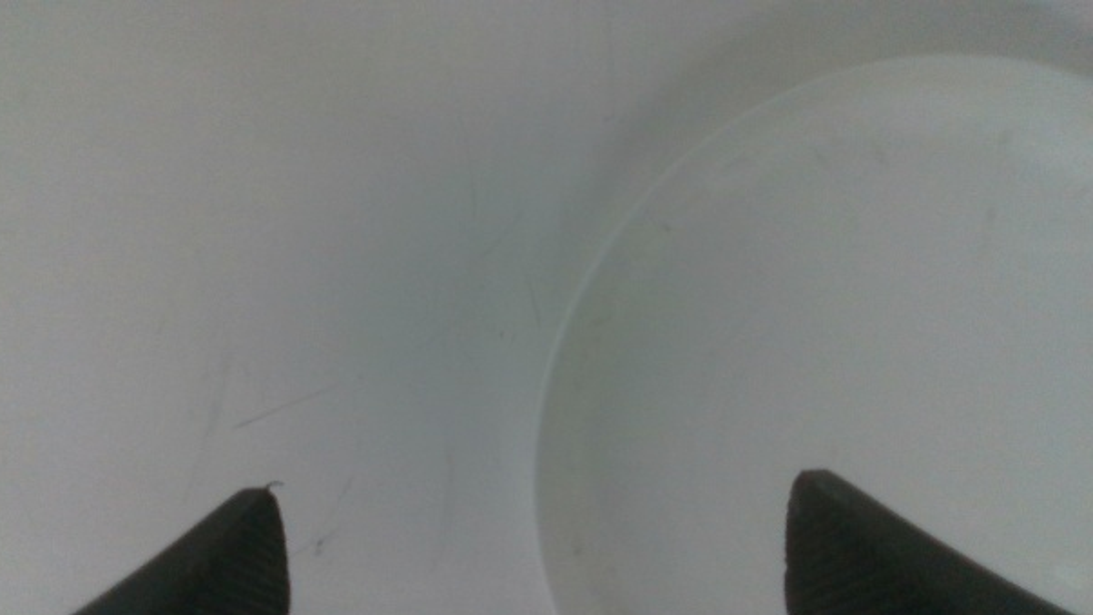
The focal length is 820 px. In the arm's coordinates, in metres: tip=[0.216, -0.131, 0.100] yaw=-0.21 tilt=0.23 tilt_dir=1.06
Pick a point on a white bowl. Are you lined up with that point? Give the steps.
White bowl: at (841, 363)
Where the gripper would land: (513, 398)
Gap right in the image: about 0.078 m
Gap up in the image: about 0.005 m
Image right, in the arm's axes = (cos(yaw), sin(yaw)) = (cos(-0.21), sin(-0.21)) = (0.978, -0.208)
Image up, in the arm's axes = (-sin(yaw), cos(yaw)) = (0.208, 0.978)
Move = gap right * image right + gap up * image up = 0.078 * (0.978, -0.208) + 0.005 * (0.208, 0.978) = (0.077, -0.011) m
Goal = tip + move = (0.216, -0.131) + (0.077, -0.011) = (0.293, -0.142) m
Distance to move = sqrt(0.077^2 + (-0.011)^2) = 0.078 m
Lined up (within 0.02 m)? 0.078 >= 0.02, so no
